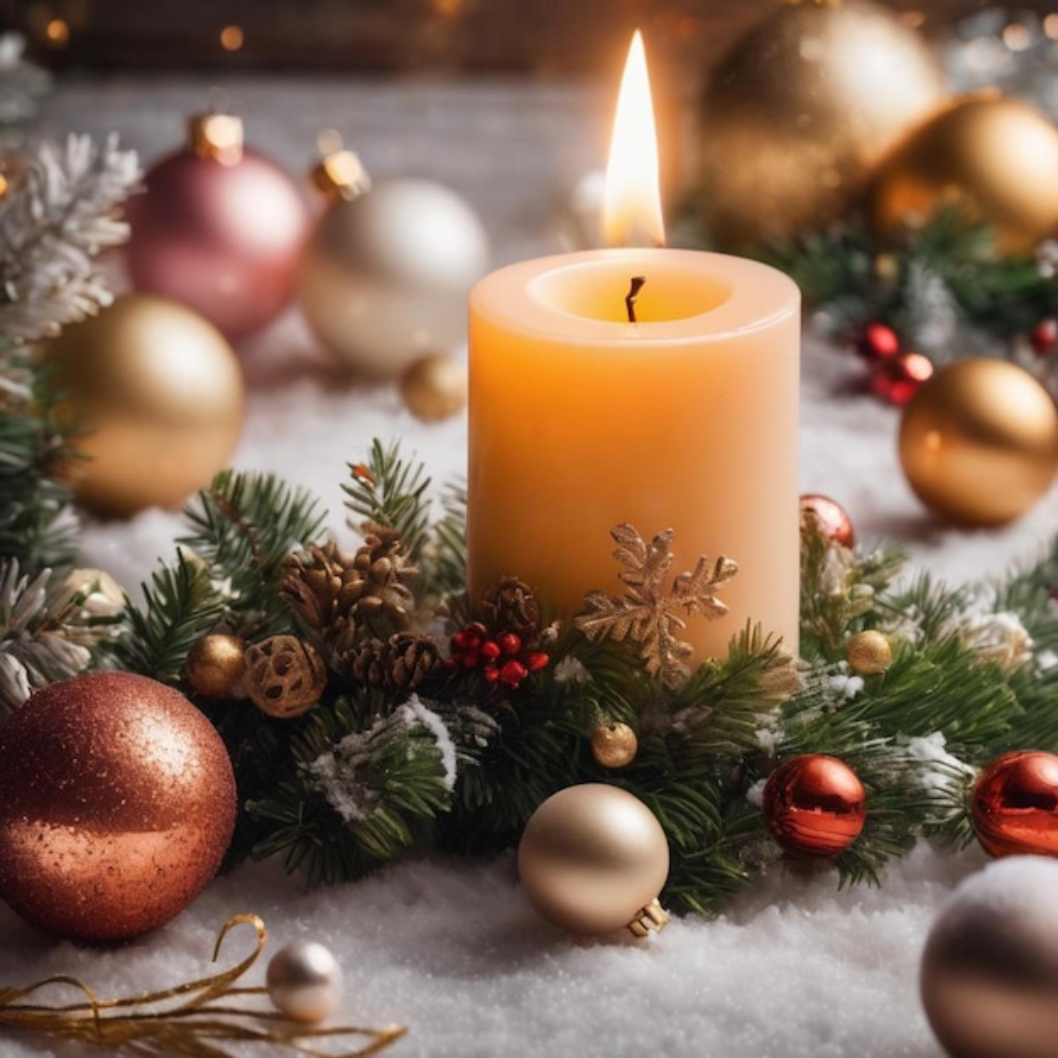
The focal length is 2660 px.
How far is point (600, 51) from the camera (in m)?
1.05
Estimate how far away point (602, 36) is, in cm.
105.0
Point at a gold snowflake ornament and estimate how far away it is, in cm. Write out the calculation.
Location: (654, 602)
Opposite edges: (639, 653), (675, 534)
Size in pixels = sqrt((675 - 639)^2 + (653 - 534)^2) = 124 px
Real size ≈ 2.6 cm
Distance = focal length * real size / size in pixels = 2660 * 2.6 / 124 = 55.8 cm
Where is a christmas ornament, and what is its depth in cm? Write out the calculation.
Location: (218, 229)
Opposite edges: (193, 117), (242, 337)
Size in pixels = sqrt((242 - 193)^2 + (337 - 117)^2) = 225 px
Real size ≈ 6.8 cm
Distance = focal length * real size / size in pixels = 2660 * 6.8 / 225 = 80.4 cm
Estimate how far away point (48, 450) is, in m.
0.68
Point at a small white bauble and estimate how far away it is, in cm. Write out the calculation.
Location: (392, 274)
Opposite edges: (335, 357), (450, 190)
Size in pixels = sqrt((450 - 335)^2 + (357 - 190)^2) = 203 px
Real size ≈ 6.1 cm
Distance = focal length * real size / size in pixels = 2660 * 6.1 / 203 = 79.9 cm
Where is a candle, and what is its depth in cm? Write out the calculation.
Location: (639, 423)
Opposite edges: (619, 109), (715, 656)
Size in pixels = sqrt((715 - 619)^2 + (656 - 109)^2) = 555 px
Real size ≈ 11.6 cm
Distance = focal length * real size / size in pixels = 2660 * 11.6 / 555 = 55.6 cm
